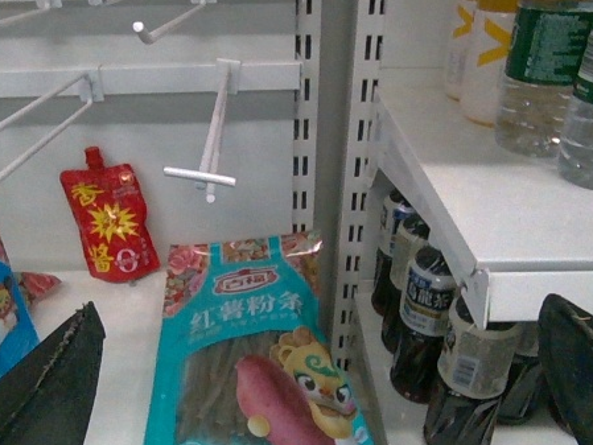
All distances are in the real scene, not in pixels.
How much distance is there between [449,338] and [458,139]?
0.177m

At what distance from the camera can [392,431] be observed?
56.3cm

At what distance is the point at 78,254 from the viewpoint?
0.692m

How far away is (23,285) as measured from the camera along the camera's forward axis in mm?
607

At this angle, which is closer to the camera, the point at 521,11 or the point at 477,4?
the point at 521,11

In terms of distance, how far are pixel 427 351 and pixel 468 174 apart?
220mm

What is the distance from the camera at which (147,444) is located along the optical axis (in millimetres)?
452

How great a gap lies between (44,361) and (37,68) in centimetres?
55.8

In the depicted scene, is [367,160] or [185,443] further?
[367,160]

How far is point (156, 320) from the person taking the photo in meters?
0.623

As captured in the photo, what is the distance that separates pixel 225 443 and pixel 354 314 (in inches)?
13.49

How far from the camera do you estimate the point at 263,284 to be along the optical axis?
609 millimetres

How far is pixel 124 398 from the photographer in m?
0.519

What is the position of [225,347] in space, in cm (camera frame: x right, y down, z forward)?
(-7.2, 12.5, 52.8)

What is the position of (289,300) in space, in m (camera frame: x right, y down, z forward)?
(-0.008, 0.084, 0.577)

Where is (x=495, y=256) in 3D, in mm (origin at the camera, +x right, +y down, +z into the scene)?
(118, 20, 321)

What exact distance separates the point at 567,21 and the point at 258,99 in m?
0.329

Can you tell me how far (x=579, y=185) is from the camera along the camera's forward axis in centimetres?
40.2

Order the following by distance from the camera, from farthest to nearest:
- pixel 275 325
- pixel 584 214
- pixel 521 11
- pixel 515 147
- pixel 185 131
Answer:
1. pixel 185 131
2. pixel 275 325
3. pixel 515 147
4. pixel 521 11
5. pixel 584 214

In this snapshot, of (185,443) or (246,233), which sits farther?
(246,233)

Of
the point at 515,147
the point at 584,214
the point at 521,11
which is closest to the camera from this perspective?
the point at 584,214

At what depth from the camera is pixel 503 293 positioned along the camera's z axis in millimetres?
313

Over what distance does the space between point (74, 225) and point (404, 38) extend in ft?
1.523
